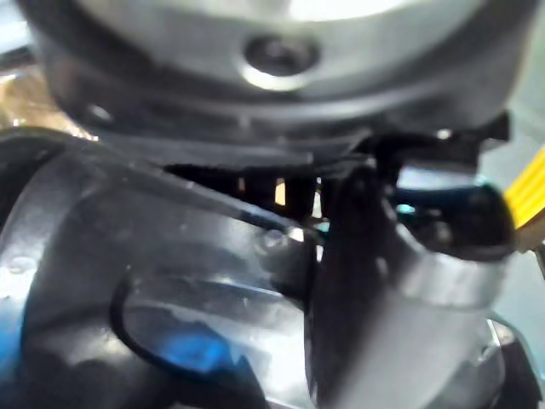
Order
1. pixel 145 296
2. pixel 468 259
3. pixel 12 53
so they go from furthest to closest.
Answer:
1. pixel 12 53
2. pixel 145 296
3. pixel 468 259

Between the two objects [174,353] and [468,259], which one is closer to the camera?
[468,259]

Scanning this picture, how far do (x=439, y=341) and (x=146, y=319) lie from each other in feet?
0.314

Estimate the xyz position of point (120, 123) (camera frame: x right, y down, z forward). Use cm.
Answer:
(-3.3, -1.9, 5.2)

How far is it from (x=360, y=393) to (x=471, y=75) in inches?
3.28

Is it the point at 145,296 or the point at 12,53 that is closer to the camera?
the point at 145,296

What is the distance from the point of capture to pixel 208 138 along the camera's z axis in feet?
0.166

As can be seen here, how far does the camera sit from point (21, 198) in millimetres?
77

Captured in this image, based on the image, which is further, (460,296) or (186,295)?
(186,295)

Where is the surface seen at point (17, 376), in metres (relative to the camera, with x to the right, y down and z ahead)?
(-0.091, 0.054, 0.084)

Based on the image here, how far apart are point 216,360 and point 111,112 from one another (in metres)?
0.088

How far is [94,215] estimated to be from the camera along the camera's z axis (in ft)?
0.281

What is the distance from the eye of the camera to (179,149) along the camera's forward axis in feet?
0.184

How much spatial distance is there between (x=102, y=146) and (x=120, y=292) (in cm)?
5.7

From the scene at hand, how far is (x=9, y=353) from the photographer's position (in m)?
0.084

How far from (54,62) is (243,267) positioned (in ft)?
0.224

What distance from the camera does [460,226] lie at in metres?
0.043

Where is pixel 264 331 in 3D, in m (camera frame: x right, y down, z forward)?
(-0.007, 0.041, 0.093)

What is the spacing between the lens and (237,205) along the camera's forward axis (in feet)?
0.252

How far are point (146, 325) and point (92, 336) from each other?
0.021m

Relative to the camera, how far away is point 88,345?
0.313 feet

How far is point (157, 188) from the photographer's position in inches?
3.01

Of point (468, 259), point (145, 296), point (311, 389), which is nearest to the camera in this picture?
point (468, 259)
